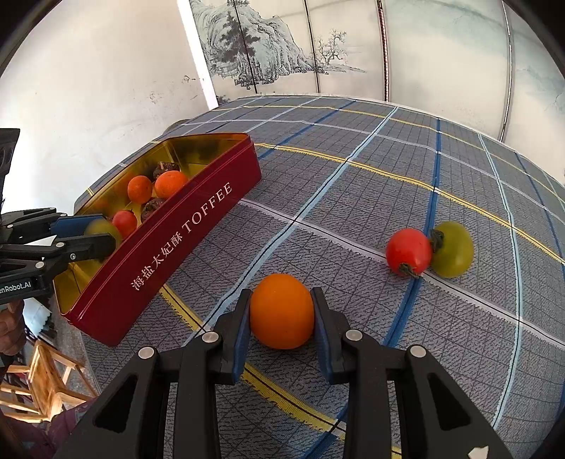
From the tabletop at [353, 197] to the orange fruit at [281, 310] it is 13 cm.
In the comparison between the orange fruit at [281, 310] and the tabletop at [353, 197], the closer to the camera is the orange fruit.
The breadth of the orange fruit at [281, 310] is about 3 cm.
